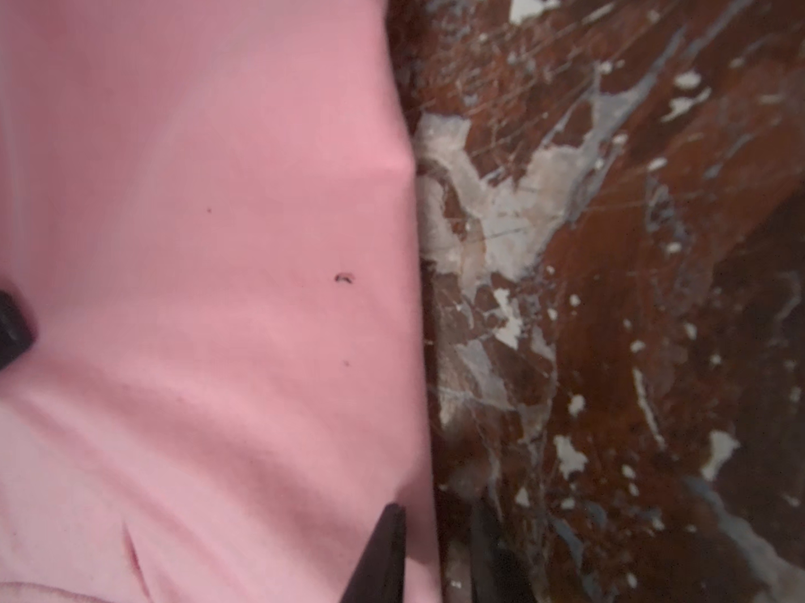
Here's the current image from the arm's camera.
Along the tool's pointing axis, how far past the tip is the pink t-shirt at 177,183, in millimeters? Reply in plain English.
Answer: Ignoring sideways offset, the pink t-shirt at 177,183 is ahead of the fingertips along the gripper's axis by 39 mm.
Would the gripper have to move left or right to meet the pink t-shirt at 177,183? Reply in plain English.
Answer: Aligning the TCP with the pink t-shirt at 177,183 requires a shift to the left.
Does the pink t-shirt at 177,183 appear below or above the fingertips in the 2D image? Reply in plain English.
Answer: In the 2D image, the pink t-shirt at 177,183 is above the fingertips.
